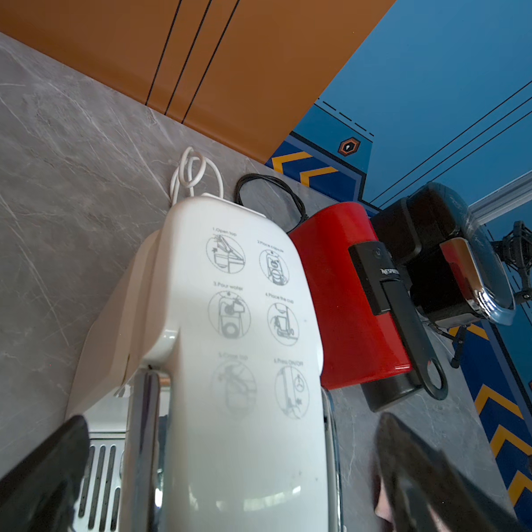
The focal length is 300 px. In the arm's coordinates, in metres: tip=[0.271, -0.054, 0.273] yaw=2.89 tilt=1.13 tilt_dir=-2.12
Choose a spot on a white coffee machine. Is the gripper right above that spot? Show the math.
White coffee machine: at (197, 396)
Going straight down, the gripper lands at: (205, 435)
Error right in the picture ≈ -0.004 m
Error up in the picture ≈ 0.012 m
Picture right, in the arm's axes = (cos(yaw), sin(yaw)) = (cos(2.89), sin(2.89)) = (-0.969, 0.249)
Picture up, in the arm's axes = (-sin(yaw), cos(yaw)) = (-0.249, -0.969)
Move = error right × picture right + error up × picture up = -0.004 × (-0.969, 0.249) + 0.012 × (-0.249, -0.969) = (0.001, -0.013) m
Goal = tip + move = (0.271, -0.054) + (0.001, -0.013) = (0.272, -0.067) m
Distance to move = √(0.001² + (-0.013)²) = 0.013 m
Lined up (within 0.02 m)? 0.013 < 0.02, so yes
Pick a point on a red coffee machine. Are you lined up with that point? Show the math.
Red coffee machine: at (378, 348)
Going straight down, the gripper lands at: (205, 435)
Error right in the picture ≈ 0.211 m
Error up in the picture ≈ 0.080 m
Picture right, in the arm's axes = (cos(yaw), sin(yaw)) = (cos(2.89), sin(2.89)) = (-0.969, 0.249)
Picture up, in the arm's axes = (-sin(yaw), cos(yaw)) = (-0.249, -0.969)
Move = error right × picture right + error up × picture up = 0.211 × (-0.969, 0.249) + 0.080 × (-0.249, -0.969) = (-0.224, -0.025) m
Goal = tip + move = (0.271, -0.054) + (-0.224, -0.025) = (0.047, -0.079) m
Distance to move = √((-0.224)² + (-0.025)²) = 0.225 m
Lined up (within 0.02 m)? 0.225 ≥ 0.02, so no
